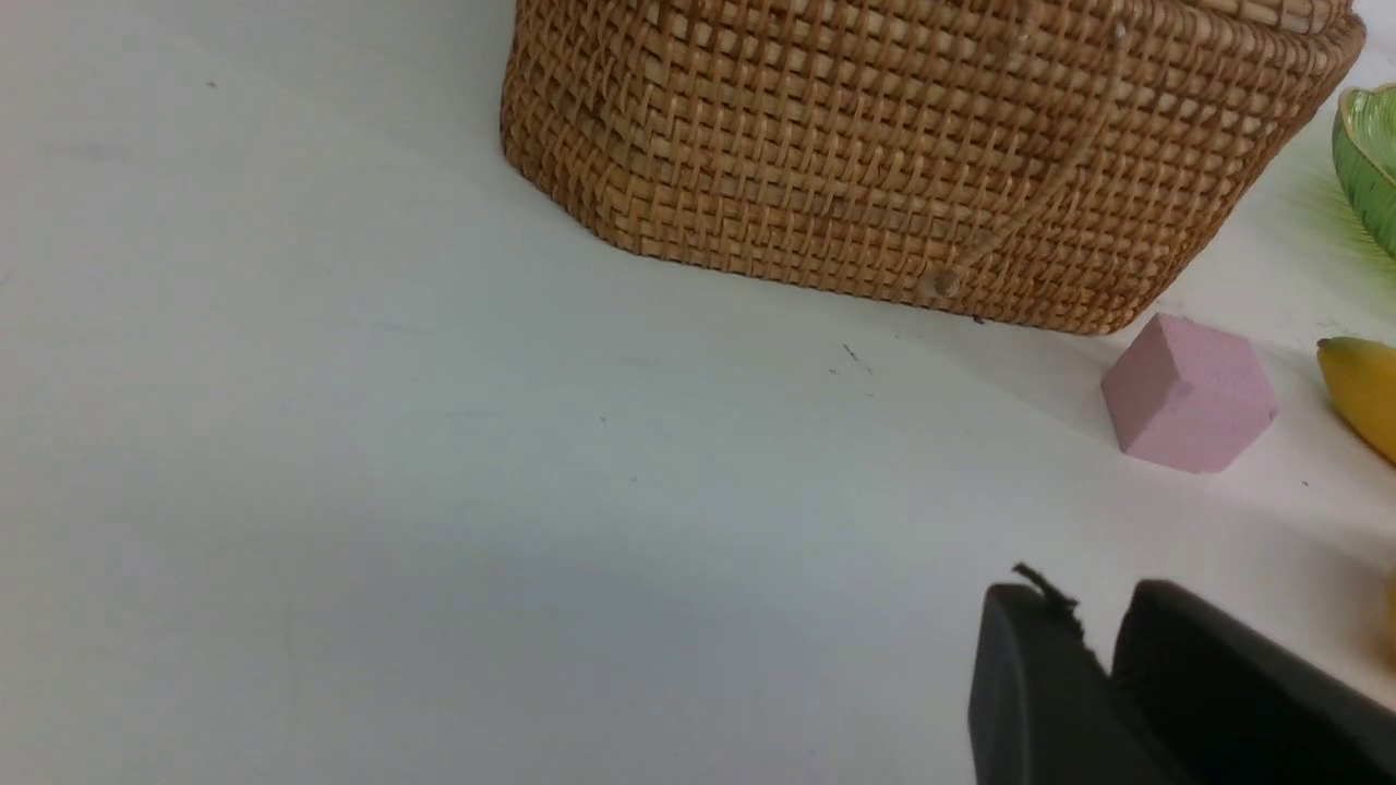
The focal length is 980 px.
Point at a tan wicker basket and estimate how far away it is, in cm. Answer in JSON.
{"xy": [873, 142], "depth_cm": 29.8}
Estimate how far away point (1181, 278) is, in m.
0.424
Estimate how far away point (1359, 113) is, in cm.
52.9
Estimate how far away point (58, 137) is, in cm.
28.6
